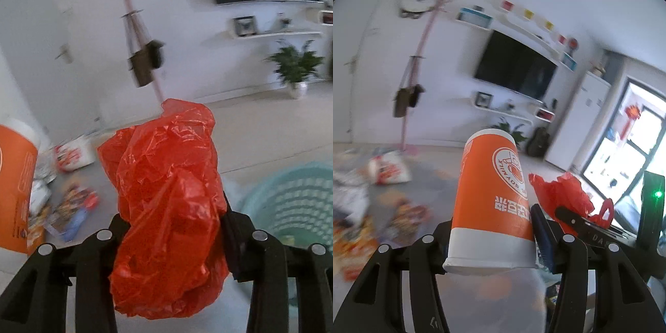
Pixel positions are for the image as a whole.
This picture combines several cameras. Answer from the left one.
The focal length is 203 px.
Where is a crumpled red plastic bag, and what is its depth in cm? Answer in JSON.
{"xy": [169, 208], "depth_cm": 7.3}
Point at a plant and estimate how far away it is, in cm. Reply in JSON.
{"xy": [295, 66], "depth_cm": 136.9}
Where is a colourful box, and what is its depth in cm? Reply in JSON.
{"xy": [72, 211], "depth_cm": 24.9}
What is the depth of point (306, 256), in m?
0.062
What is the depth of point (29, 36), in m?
1.300
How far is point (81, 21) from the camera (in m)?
1.329
